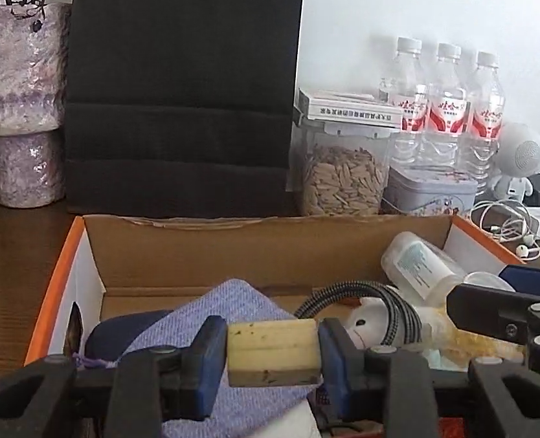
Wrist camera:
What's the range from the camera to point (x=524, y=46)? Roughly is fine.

The depth is 64 cm.

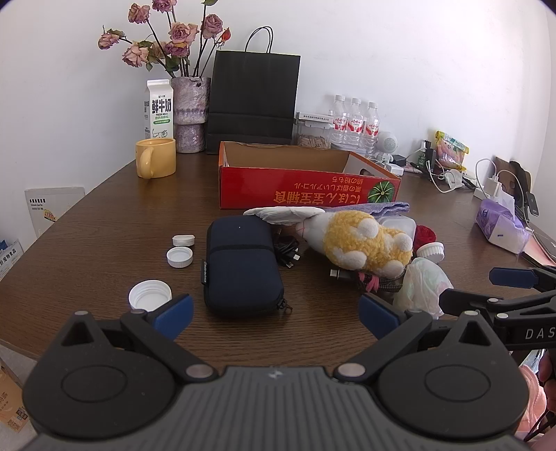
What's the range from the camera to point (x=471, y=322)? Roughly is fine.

The depth is 7 cm.

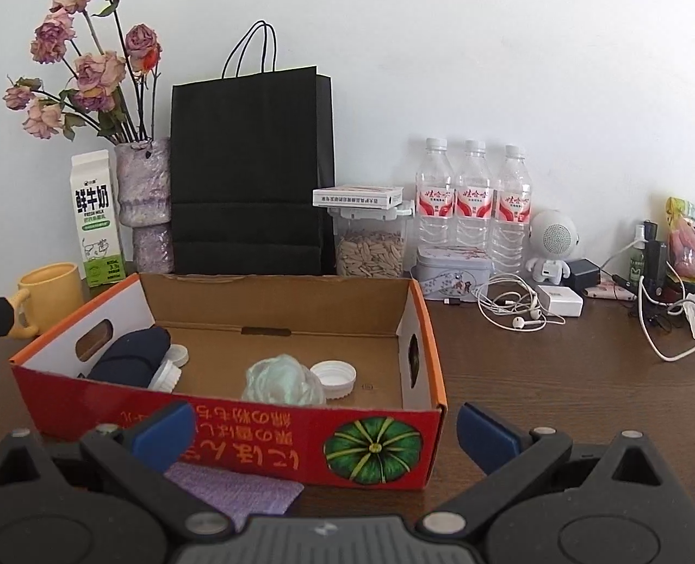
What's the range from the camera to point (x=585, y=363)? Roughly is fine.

The depth is 39 cm.

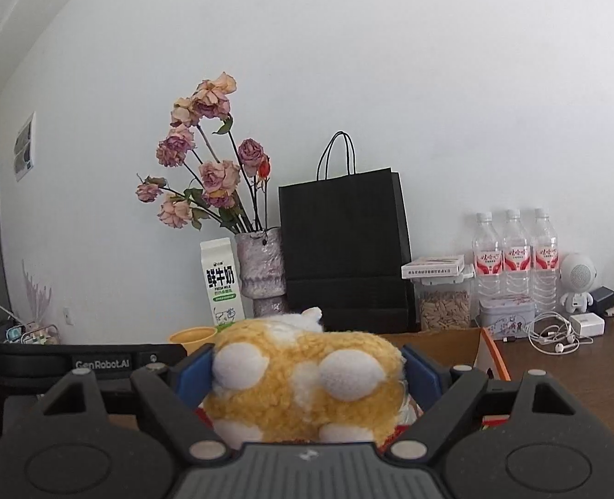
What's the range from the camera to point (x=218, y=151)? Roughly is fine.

The depth is 89 cm.

